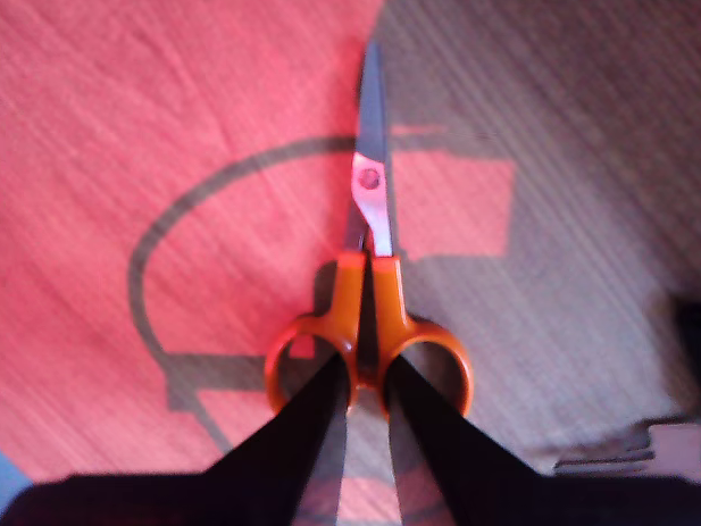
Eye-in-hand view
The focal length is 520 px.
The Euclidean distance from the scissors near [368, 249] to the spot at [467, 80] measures 4.5 cm.
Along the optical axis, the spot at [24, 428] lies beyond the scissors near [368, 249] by 3.0 cm.
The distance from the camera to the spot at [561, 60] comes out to 11.0 cm.
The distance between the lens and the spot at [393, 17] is 11.2 cm.
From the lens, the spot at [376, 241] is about 12.0 cm away.
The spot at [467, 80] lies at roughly 11.4 cm from the camera.
